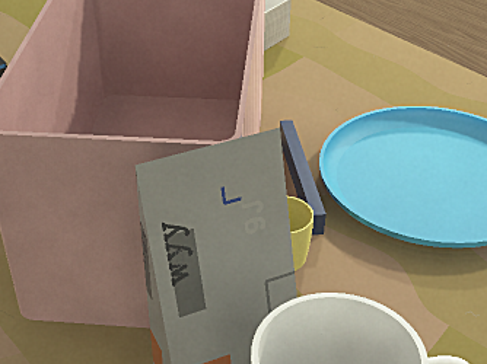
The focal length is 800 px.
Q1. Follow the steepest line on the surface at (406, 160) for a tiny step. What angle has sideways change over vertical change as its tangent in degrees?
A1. Approximately 90 degrees.

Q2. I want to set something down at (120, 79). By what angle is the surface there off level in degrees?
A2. Approximately 90 degrees.

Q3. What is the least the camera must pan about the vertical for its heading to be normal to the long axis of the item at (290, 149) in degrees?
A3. Approximately 81 degrees.

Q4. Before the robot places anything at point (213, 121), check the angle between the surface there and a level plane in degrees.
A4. Approximately 0 degrees.

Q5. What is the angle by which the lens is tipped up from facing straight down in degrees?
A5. Approximately 53 degrees.

